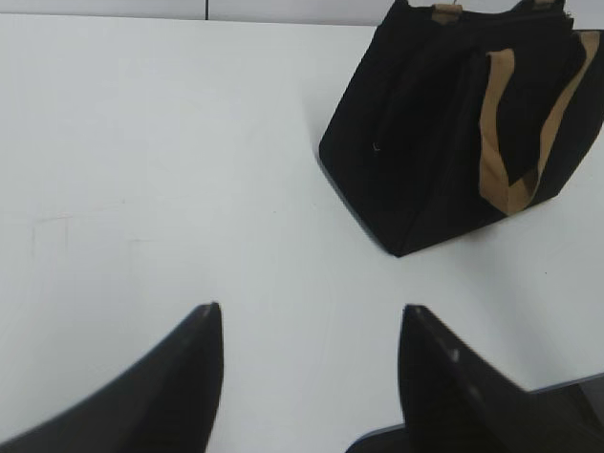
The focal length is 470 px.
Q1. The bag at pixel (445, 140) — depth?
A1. Approximately 0.348 metres

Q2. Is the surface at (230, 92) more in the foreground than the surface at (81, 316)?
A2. No

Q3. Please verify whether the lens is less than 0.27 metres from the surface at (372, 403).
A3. No

